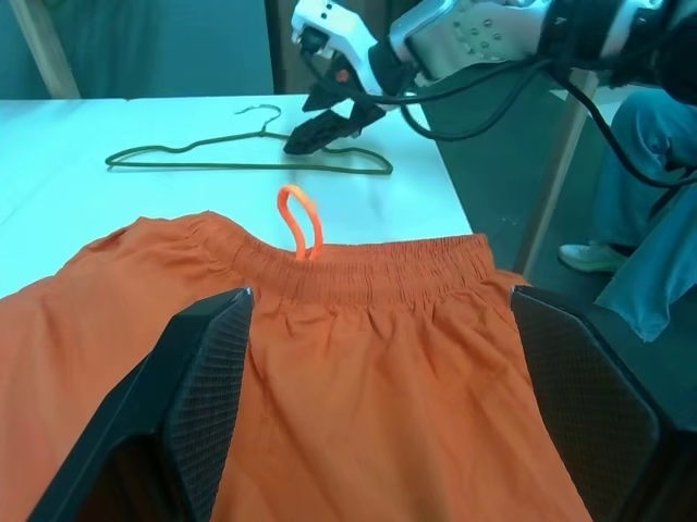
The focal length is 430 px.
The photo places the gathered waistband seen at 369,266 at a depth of 0.265 metres.
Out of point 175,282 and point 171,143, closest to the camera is point 175,282.
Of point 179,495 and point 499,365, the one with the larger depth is point 499,365.
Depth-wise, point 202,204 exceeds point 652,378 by 0.334 metres.
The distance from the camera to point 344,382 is 0.207 metres.
